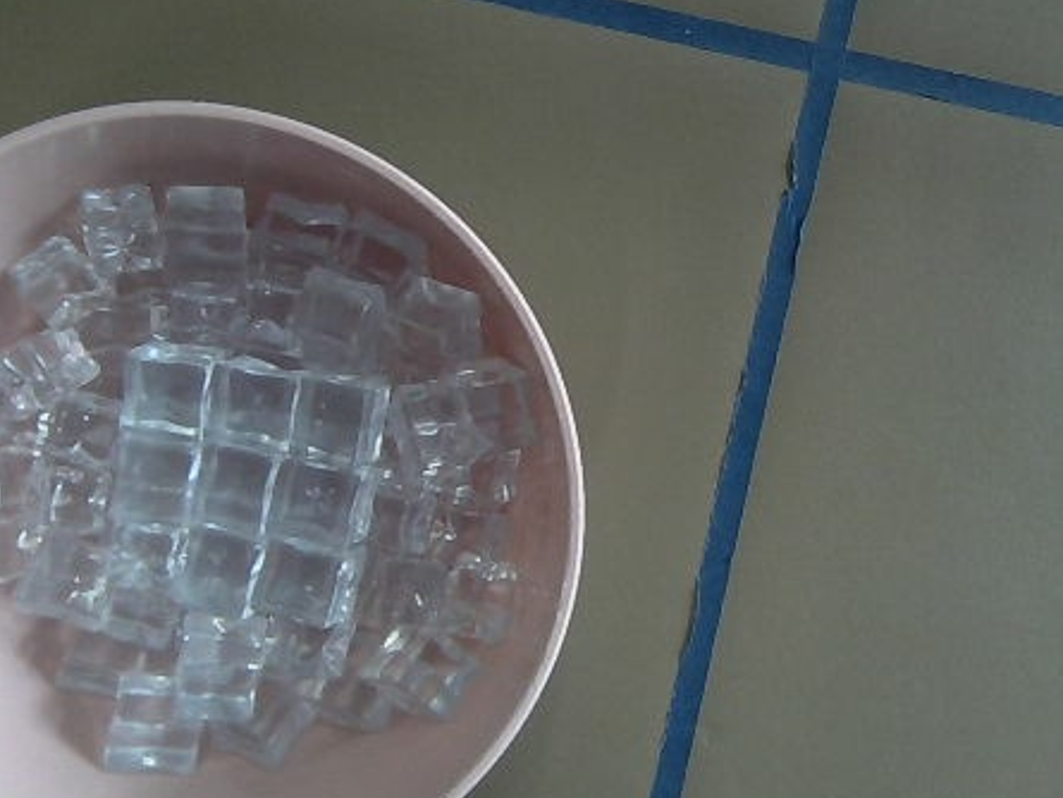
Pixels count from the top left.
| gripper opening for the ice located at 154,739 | 2.5 cm |
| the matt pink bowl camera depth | 30.2 cm |
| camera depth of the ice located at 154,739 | 32.0 cm |
